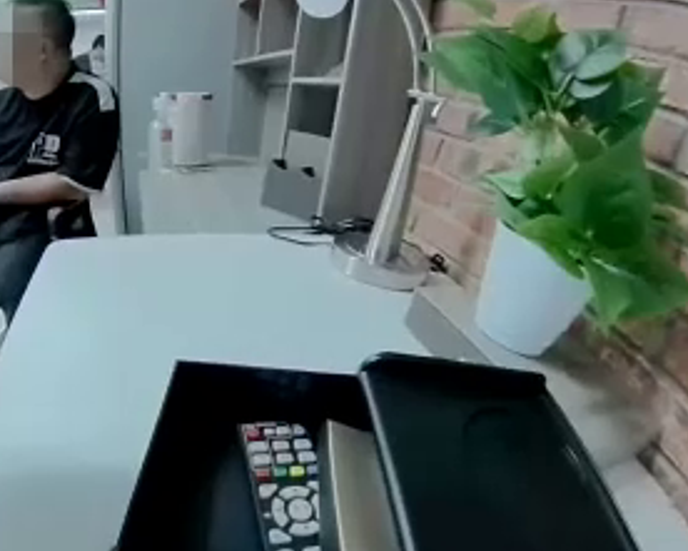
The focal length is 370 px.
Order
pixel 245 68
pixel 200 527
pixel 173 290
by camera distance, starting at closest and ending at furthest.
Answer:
pixel 200 527 → pixel 173 290 → pixel 245 68

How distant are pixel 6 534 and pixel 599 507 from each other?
1.111 feet

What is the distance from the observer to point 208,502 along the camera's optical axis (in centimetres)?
18.5

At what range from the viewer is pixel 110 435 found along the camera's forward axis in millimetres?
206

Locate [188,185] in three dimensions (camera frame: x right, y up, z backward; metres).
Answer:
(-0.379, 0.243, -0.937)

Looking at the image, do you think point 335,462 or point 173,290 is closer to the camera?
point 335,462

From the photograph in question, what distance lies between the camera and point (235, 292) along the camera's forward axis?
0.427 metres

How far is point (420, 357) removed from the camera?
0.232 meters

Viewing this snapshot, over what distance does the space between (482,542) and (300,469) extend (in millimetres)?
106

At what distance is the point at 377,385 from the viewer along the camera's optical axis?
0.215m

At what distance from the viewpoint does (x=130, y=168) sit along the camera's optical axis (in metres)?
1.544

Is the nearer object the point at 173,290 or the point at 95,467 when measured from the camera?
the point at 95,467

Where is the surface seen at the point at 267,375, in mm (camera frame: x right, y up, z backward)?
(-45, -59, -221)

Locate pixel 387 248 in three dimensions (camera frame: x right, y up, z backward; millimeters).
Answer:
(62, 39, -564)

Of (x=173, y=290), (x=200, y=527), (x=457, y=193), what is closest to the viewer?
(x=200, y=527)

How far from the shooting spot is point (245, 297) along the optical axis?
42.0 centimetres

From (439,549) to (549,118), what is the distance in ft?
1.197

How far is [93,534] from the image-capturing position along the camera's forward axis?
0.141 m

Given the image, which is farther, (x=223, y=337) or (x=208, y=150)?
(x=208, y=150)

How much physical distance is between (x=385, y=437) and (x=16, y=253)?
3.585ft

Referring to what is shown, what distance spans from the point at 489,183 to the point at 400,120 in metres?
0.399

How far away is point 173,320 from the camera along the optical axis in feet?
1.145

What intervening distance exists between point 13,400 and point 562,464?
0.382m
